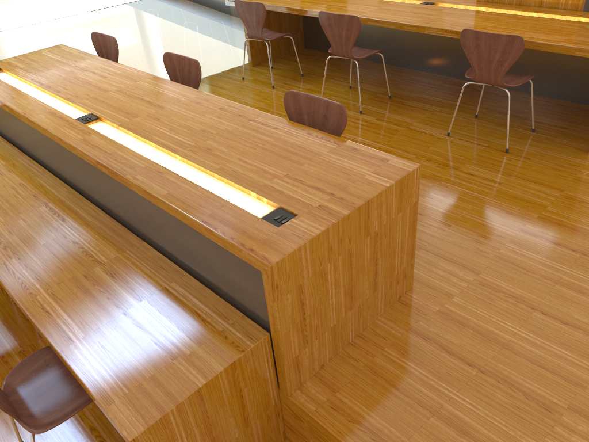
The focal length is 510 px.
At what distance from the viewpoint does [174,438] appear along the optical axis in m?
1.52

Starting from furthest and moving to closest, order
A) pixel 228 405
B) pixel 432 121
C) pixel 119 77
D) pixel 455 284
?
pixel 432 121
pixel 119 77
pixel 455 284
pixel 228 405

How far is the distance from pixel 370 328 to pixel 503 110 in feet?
7.68

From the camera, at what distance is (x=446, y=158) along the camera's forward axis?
314 centimetres

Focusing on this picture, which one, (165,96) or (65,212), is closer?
(65,212)

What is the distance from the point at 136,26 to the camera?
4204 mm

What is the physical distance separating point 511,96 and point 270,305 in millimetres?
3071

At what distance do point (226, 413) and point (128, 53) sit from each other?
3480 mm

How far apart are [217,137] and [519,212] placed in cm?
157

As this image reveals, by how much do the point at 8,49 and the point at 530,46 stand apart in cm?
352

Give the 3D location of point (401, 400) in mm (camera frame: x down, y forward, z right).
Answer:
(620, 1764, 369)

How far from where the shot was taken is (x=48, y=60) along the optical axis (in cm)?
349

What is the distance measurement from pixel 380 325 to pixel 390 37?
3.26 m

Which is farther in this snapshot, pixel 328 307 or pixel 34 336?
pixel 34 336

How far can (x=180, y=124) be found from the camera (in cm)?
238

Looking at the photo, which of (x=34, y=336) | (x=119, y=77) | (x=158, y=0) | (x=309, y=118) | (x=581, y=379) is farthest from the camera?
(x=158, y=0)

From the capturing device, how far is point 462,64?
163 inches

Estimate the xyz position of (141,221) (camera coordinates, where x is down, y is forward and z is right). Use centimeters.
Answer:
(0, 213, -64)

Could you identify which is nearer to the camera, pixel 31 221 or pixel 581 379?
pixel 581 379

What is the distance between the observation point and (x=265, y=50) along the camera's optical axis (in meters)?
4.99

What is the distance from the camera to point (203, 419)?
5.23ft

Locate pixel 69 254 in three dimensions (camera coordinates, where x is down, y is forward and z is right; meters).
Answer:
(0.14, 2.14, -0.94)

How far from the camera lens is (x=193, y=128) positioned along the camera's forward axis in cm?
234
